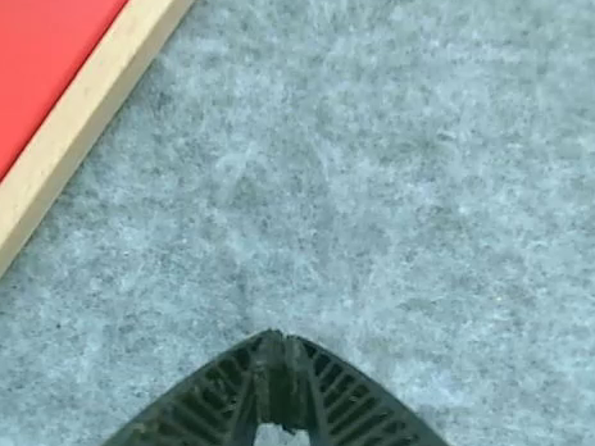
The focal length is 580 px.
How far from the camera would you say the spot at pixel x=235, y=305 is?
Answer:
144mm
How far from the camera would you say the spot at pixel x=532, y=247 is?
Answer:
137mm
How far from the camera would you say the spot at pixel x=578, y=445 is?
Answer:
131mm
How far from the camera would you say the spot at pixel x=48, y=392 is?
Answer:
148mm
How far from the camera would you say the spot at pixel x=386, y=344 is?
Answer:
138mm
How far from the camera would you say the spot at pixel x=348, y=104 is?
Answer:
146mm
